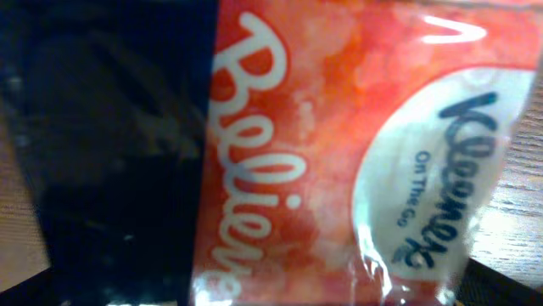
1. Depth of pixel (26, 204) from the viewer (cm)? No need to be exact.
Around 11 centimeters.
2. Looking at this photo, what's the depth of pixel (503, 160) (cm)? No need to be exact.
That's 11 centimeters.
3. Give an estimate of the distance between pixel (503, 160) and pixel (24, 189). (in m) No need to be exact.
0.19 meters or so.
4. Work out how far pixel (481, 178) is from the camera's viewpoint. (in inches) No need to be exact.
4 inches from the camera.
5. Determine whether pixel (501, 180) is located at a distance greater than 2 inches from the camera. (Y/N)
Y
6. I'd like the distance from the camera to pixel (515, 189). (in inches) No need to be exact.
About 5 inches.
